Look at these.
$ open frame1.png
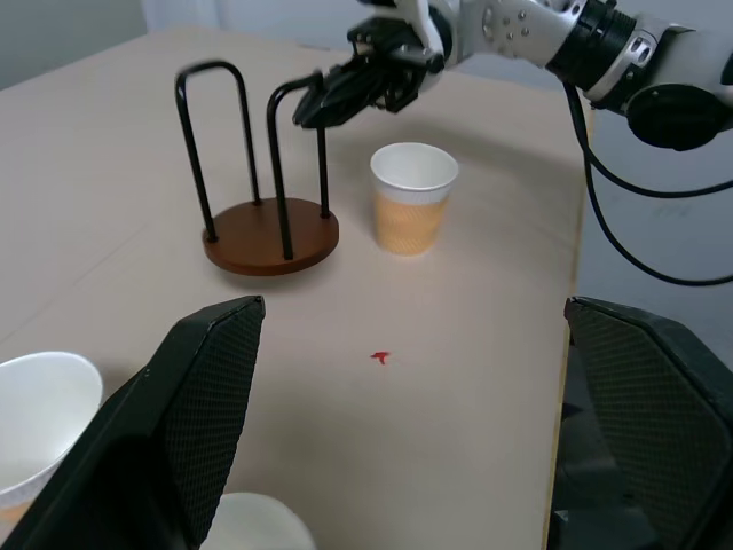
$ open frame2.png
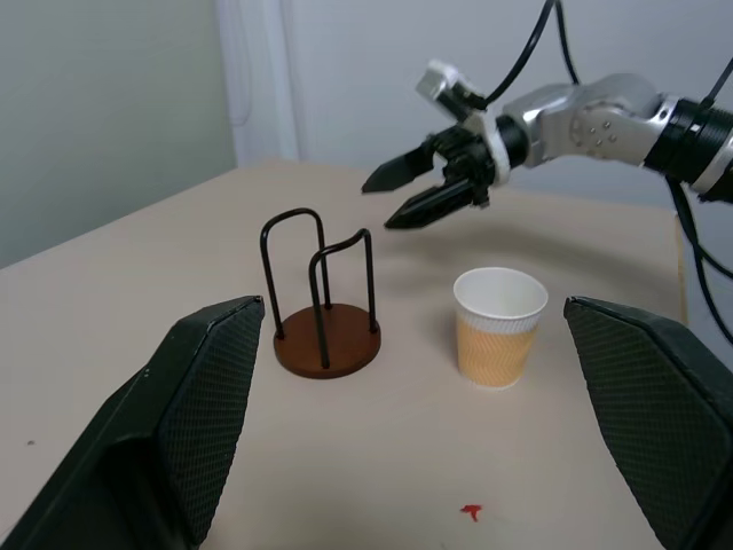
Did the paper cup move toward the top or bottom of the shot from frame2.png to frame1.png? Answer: Top.
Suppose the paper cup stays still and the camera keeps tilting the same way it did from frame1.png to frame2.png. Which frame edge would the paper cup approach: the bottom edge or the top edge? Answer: The bottom edge.
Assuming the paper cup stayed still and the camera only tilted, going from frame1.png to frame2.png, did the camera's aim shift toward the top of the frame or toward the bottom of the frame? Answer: Toward the top of the frame.
